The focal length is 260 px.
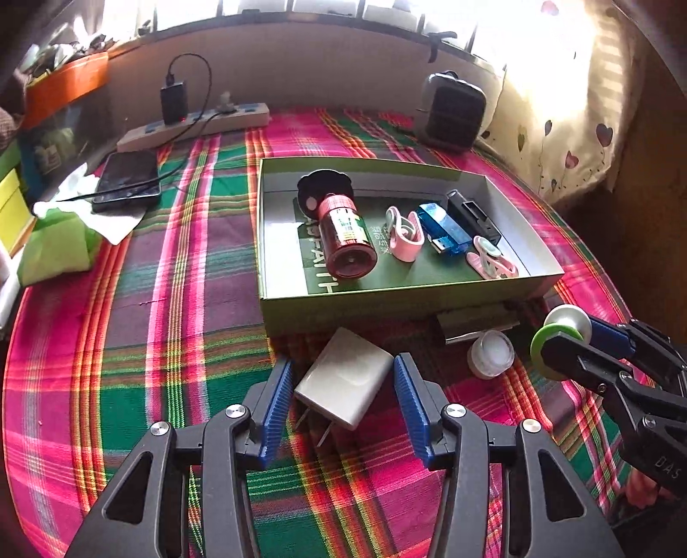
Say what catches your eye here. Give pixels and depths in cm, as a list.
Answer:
- grey speaker (453, 111): 32.7 cm
- power strip (193, 128): 29.2 cm
- pink clip (405, 234): 18.7 cm
- flat grey strip (476, 322): 15.5 cm
- blue USB stick (444, 229): 20.0 cm
- green open box (275, 300): 11.3 cm

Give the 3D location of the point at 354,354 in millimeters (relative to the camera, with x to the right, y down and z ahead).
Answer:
(5, 29, 119)

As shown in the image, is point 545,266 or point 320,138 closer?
point 545,266

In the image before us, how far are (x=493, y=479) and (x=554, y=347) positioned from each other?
0.082 m

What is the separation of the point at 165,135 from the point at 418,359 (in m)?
0.431

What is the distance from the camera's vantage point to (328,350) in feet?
0.393

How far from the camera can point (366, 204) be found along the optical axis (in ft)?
0.744

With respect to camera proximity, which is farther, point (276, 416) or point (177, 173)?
point (177, 173)

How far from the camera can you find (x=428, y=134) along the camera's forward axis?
0.363 meters

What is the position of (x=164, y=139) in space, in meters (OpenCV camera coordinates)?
(-0.266, -0.227, 0.279)

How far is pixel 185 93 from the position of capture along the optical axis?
0.898 feet

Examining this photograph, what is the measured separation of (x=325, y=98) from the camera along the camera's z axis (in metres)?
0.441

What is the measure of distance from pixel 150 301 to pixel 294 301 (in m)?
0.108

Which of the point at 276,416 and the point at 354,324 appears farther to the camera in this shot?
the point at 354,324

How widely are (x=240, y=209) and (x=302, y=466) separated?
193 millimetres

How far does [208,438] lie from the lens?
0.207ft

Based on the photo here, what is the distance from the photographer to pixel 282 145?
0.951 feet

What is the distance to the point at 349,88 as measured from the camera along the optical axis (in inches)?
17.05
